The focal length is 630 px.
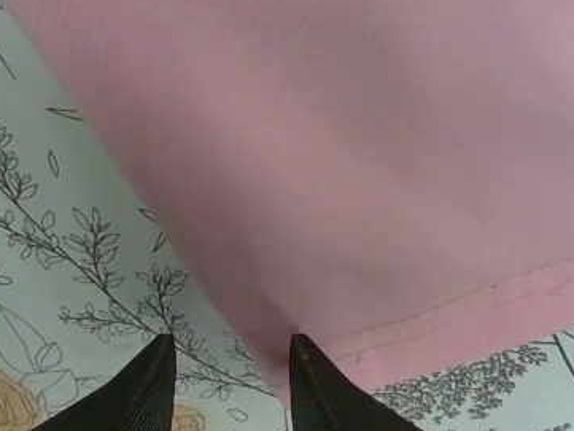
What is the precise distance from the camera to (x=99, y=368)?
0.161 metres

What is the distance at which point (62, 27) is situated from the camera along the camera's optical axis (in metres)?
0.109

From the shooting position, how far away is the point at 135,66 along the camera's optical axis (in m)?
0.114

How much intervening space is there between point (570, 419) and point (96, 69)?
0.159 meters

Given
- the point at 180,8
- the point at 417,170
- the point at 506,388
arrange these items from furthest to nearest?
the point at 506,388, the point at 417,170, the point at 180,8

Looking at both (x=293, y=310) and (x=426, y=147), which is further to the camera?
(x=293, y=310)

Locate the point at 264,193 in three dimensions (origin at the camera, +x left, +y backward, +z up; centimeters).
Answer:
(0.5, -13.2, 0.5)

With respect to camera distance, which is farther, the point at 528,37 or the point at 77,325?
the point at 77,325

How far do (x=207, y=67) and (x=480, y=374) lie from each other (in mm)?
109

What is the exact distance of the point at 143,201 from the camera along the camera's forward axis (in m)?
0.131

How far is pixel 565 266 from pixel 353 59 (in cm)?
7.2

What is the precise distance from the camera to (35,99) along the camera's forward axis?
0.116m

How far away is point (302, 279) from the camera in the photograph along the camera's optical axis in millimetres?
146

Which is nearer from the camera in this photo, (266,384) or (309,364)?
(309,364)

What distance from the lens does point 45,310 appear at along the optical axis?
5.84 inches

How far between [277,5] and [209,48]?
14mm

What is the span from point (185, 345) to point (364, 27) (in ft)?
0.293

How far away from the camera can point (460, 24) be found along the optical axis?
4.42 inches

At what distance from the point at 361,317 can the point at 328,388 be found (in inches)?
2.00

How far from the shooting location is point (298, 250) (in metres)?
0.141

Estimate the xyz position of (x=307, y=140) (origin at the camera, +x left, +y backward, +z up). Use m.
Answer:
(-0.004, -0.125, 0.014)

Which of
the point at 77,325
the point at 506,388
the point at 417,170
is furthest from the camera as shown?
the point at 506,388

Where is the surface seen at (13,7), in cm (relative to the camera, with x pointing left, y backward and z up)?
(4.7, -10.6, 3.6)
